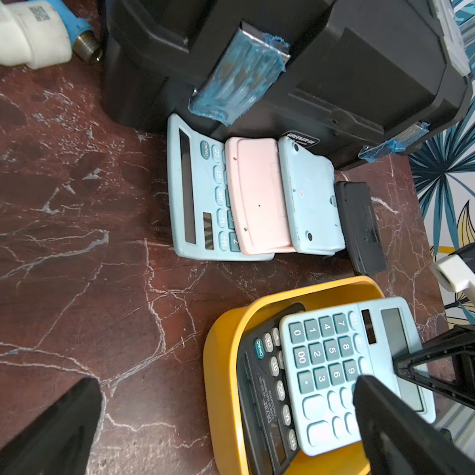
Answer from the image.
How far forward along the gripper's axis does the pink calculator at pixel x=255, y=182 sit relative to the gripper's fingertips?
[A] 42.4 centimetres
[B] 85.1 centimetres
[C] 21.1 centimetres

C

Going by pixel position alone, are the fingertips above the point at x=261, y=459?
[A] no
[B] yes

B

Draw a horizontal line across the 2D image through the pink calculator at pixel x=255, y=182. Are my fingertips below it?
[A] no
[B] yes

B

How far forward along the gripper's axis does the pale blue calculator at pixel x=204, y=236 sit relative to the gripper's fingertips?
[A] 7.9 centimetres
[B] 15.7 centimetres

B

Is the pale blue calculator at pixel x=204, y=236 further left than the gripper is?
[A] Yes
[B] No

A

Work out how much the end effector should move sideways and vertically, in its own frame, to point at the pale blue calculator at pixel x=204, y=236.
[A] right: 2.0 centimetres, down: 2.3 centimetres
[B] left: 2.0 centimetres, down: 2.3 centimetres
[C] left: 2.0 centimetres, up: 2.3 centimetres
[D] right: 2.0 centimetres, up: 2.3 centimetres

B

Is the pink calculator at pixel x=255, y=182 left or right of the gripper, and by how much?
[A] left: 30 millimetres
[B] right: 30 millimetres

B

